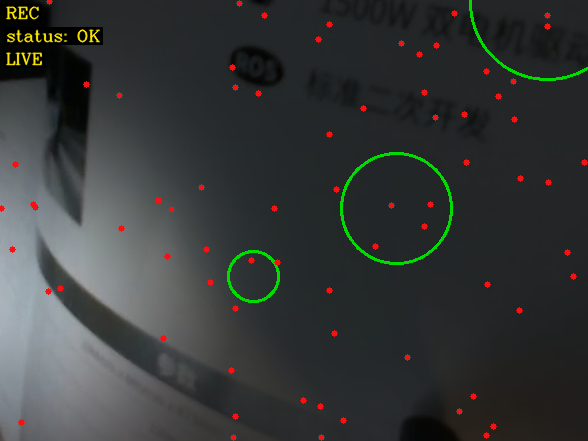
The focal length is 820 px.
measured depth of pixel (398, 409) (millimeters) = 129
